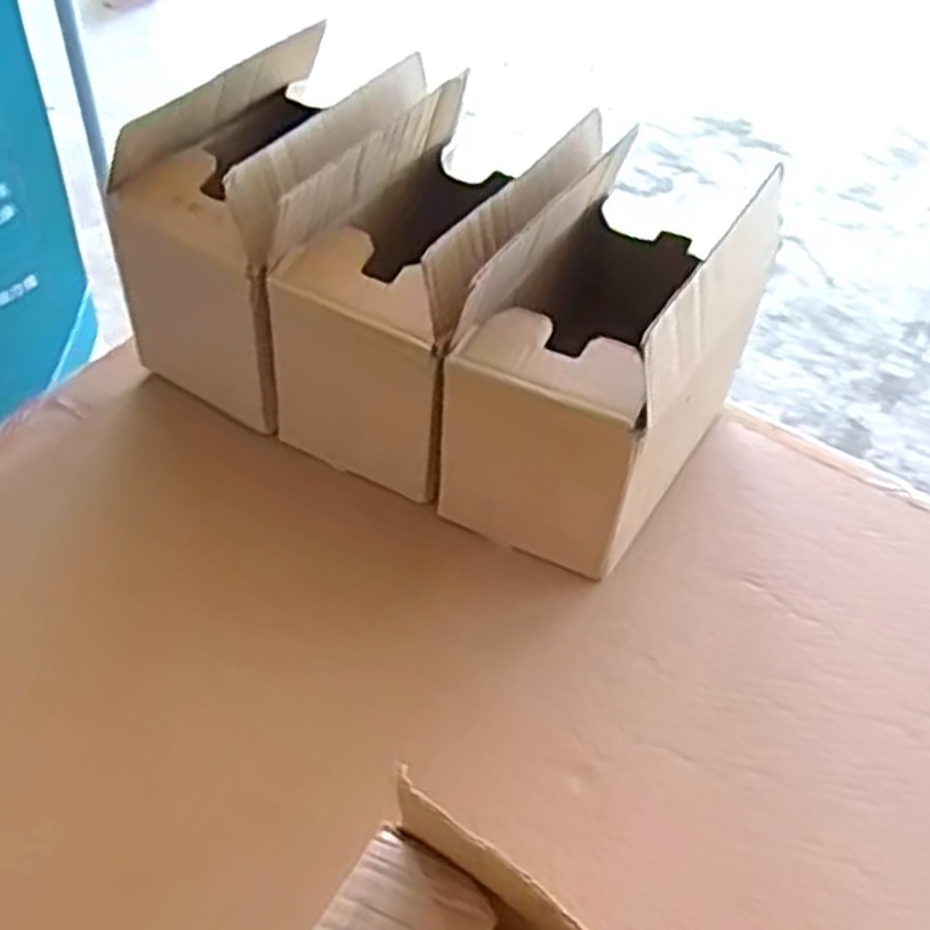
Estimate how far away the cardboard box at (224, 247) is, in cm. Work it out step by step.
Opposite edges: (313, 24), (261, 433)
Actual size ≈ 31.7 cm
Apparent size = √((313 − 261)² + (433 − 24)²) = 412 px
Focal length ≈ 970 px
Distance from the camera = focal length × actual size ÷ apparent size = 970 × 31.7 ÷ 412 = 74.6 cm
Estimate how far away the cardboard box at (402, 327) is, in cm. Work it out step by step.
Opposite edges: (465, 75), (285, 441)
Actual size ≈ 29.8 cm
Apparent size = √((465 − 285)² + (441 − 75)²) = 408 px
Distance from the camera = focal length × actual size ÷ apparent size = 970 × 29.8 ÷ 408 = 70.8 cm
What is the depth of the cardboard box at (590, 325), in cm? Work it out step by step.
Opposite edges: (636, 127), (478, 535)
Actual size ≈ 30.8 cm
Apparent size = √((636 − 478)² + (535 − 127)²) = 438 px
Distance from the camera = focal length × actual size ÷ apparent size = 970 × 30.8 ÷ 438 = 68.2 cm
